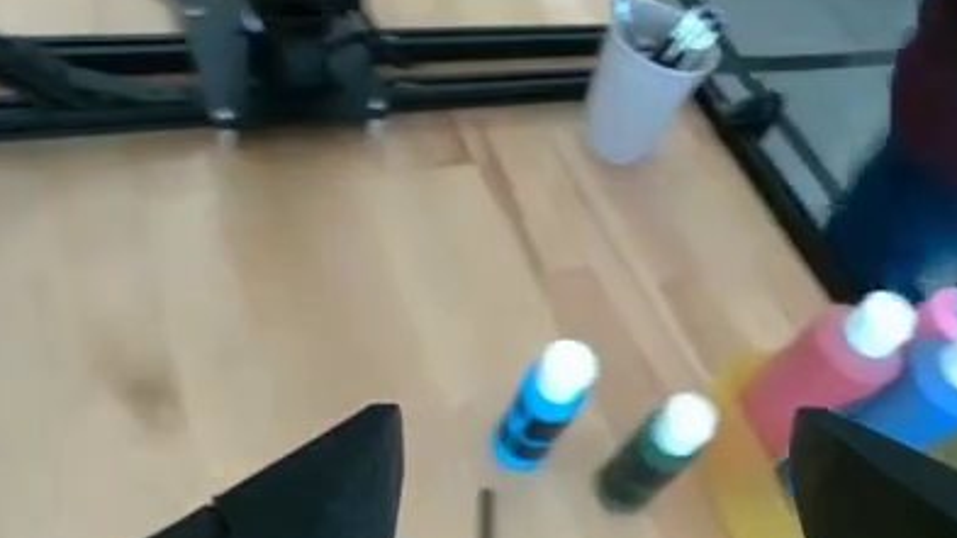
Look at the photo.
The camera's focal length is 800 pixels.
Which is it in the photo: is the pink bottle @ 841,361 to the left or to the right of the cup @ 636,96?
Right.

Which way does the pink bottle @ 841,361 need to move relative to the camera to reach the cup @ 636,96, farther or closer?
Farther.

Which is it for the cup @ 636,96 to reach the green bottle @ 673,434: farther from the camera, or closer to it?
Closer.

Keeping the camera still, which direction would the green bottle @ 673,434 have to move to be centred left-to-right in the image? Answer left or right.
Left.

Considering only the image's vertical axis, to reach the green bottle @ 673,434, which way does the cup @ 636,96 need to move?
Down.

Robot gripper fingers open to 50 mm: is the green bottle @ 673,434 too wide to fit between them? Yes or no?
No.

